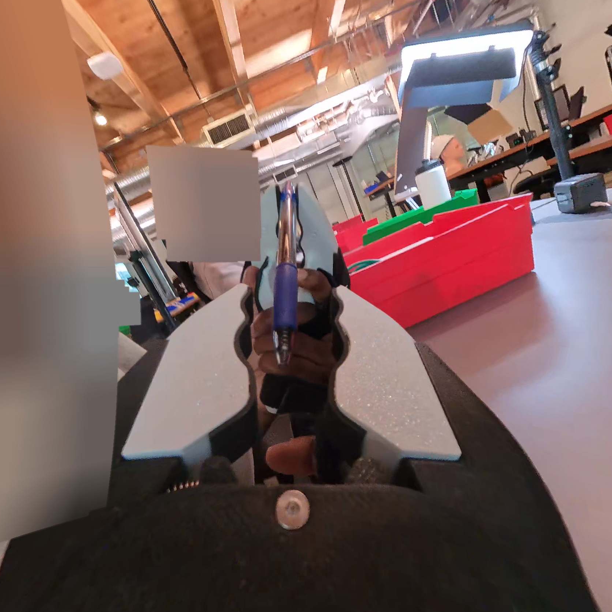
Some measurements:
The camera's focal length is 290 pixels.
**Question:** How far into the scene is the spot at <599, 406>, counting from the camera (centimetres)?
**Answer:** 19 cm

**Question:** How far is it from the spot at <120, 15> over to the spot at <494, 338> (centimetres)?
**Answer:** 418 cm

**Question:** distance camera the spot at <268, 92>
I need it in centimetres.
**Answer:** 479 cm

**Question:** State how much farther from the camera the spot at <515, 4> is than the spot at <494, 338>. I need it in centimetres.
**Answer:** 431 cm

